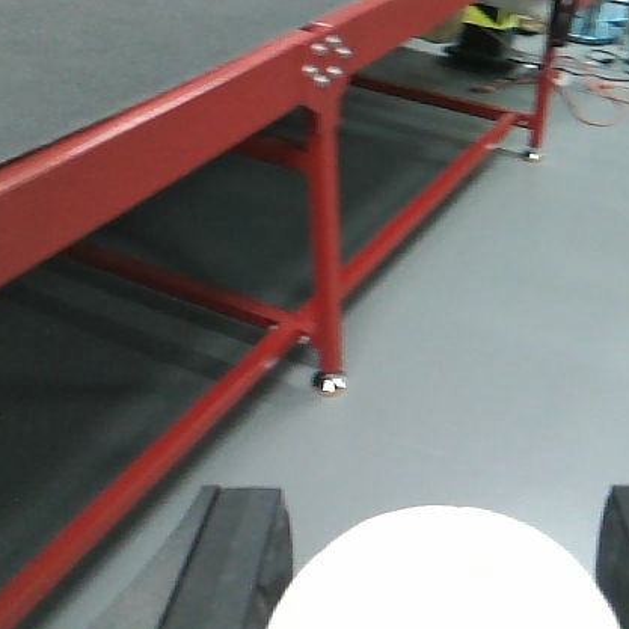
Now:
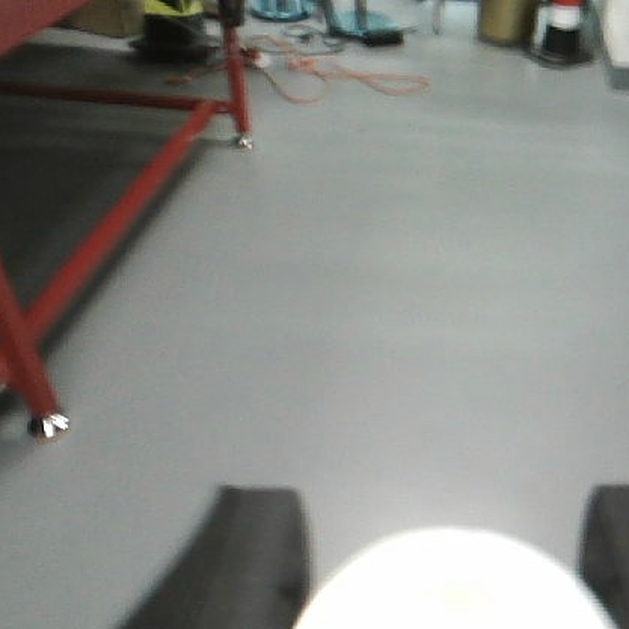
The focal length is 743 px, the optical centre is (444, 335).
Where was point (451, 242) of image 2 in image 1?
out of view
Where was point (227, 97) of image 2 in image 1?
[530, 112]
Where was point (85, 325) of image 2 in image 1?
[372, 295]
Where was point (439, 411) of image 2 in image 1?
out of view
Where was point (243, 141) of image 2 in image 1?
[533, 155]
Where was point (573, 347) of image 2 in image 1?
out of view
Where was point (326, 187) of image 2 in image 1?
[603, 210]
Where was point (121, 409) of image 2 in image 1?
[390, 374]
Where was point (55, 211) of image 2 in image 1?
[363, 193]
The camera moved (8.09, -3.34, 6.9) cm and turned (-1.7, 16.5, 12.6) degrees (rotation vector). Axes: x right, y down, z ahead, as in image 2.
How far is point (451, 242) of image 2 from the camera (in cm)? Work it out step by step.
Same point in image 1: out of view, so can't triangulate
Estimated depth ~ 214.2 cm
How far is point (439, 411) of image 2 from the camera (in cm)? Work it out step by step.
Same point in image 1: out of view, so can't triangulate
Estimated depth ~ 162.1 cm
